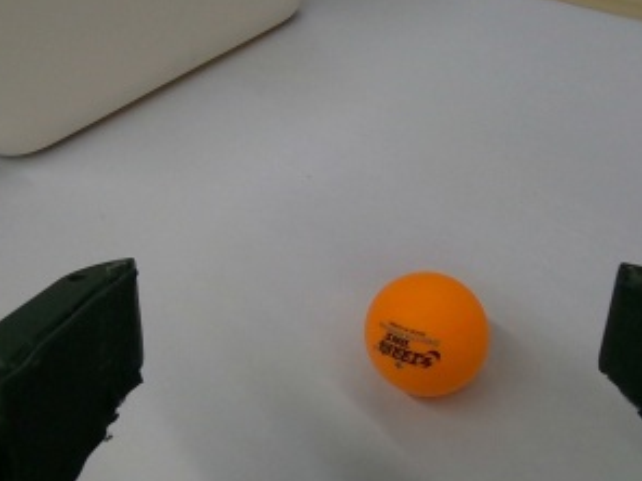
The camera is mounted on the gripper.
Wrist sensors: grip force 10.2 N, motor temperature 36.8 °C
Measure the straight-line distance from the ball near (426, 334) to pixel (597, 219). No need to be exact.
About 110 mm.
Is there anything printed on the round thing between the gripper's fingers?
Yes, it has dark lettering and a small logo printed on it.
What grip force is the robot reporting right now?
10.2 N
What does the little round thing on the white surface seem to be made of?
thin, smooth plastic
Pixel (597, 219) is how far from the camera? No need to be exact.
198 mm from the camera.
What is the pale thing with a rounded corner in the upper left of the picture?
a smooth, flat beige object
